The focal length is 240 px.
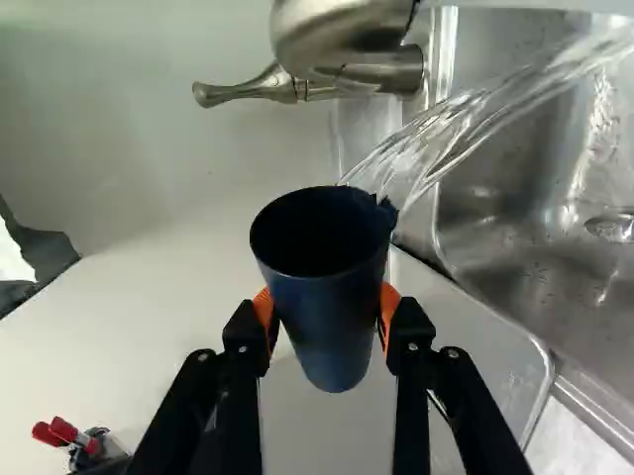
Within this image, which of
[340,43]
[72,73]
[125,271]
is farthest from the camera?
[125,271]

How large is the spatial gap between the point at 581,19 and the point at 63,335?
2.881 ft

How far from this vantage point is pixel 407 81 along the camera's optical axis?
0.285 metres

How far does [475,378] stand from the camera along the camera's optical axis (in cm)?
10.7

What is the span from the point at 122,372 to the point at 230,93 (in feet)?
1.783

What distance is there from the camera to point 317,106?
381 millimetres

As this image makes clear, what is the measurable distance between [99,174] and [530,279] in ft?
1.978

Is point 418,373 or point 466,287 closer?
point 418,373

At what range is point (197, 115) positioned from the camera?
338 millimetres

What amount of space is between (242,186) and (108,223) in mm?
205

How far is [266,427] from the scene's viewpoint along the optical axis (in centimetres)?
36.6

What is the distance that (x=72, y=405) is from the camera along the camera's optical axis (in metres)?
0.437

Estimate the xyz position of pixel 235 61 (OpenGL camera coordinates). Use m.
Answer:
(-0.127, 0.260, -0.327)

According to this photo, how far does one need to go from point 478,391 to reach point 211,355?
12.7cm

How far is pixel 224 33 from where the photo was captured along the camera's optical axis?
31.1 centimetres

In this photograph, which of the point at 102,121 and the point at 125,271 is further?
the point at 125,271

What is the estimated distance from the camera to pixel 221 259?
16.98 inches

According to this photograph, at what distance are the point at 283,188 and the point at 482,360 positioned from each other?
1.271ft

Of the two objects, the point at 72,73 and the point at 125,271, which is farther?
the point at 125,271

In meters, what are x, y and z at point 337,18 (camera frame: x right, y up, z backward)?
(0.005, 0.098, -0.099)

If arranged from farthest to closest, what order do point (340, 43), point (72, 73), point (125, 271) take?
1. point (125, 271)
2. point (72, 73)
3. point (340, 43)

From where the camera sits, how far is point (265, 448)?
0.342 meters

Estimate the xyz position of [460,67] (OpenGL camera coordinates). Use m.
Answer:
(0.154, 0.206, -0.266)
